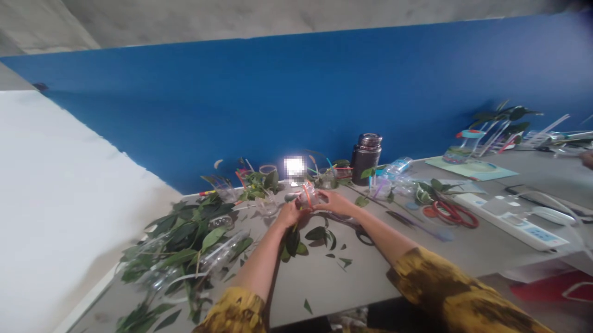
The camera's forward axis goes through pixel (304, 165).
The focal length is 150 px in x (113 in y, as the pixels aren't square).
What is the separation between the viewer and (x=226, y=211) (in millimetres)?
468

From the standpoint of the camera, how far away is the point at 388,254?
325 millimetres

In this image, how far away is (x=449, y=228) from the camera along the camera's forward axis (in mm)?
394

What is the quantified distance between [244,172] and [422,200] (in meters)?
0.64

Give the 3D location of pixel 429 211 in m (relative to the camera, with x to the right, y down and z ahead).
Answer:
(0.380, 0.185, 0.444)

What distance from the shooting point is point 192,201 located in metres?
0.59

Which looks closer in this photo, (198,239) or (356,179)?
(198,239)

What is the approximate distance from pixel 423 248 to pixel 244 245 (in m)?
0.42

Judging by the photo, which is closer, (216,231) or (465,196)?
(216,231)

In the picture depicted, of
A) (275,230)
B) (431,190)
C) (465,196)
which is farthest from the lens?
(431,190)

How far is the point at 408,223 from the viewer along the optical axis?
42.1 cm

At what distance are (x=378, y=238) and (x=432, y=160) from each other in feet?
2.13

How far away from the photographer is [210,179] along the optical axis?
0.53 metres

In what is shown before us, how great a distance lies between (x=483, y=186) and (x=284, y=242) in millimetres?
749

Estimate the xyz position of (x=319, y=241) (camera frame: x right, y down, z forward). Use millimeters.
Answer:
(38, 259, 374)

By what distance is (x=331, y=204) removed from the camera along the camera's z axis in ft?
1.40

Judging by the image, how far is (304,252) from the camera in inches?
14.46

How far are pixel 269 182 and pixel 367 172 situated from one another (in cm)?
32.7

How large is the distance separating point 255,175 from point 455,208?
65.0cm

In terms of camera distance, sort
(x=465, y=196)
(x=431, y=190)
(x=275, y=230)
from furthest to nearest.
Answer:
(x=431, y=190) → (x=465, y=196) → (x=275, y=230)

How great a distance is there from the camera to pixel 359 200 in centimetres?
51.3

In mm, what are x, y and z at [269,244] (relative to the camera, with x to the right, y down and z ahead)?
(-82, 242, 338)
